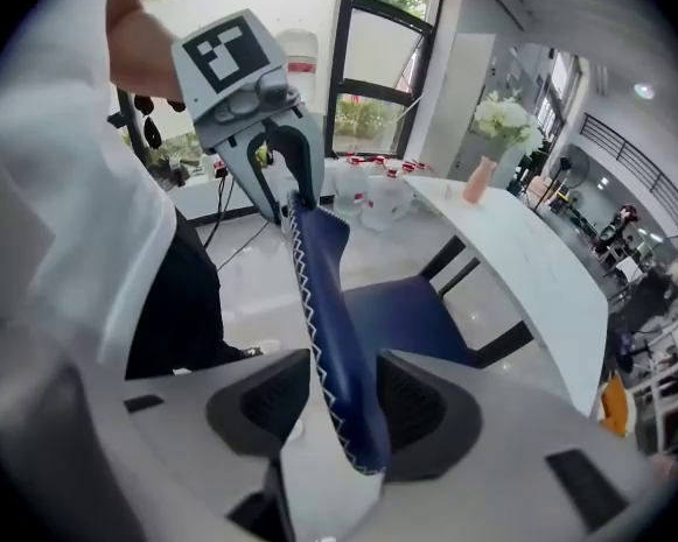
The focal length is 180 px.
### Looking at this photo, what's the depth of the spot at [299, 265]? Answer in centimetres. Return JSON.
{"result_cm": 13.2}

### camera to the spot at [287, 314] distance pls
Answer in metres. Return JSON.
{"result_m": 0.965}

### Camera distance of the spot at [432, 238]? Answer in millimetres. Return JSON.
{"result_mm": 1508}

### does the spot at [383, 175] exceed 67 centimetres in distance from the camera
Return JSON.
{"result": true}

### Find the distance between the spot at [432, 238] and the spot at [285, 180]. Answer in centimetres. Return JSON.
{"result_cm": 135.3}

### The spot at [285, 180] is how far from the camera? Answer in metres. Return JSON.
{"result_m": 1.094}

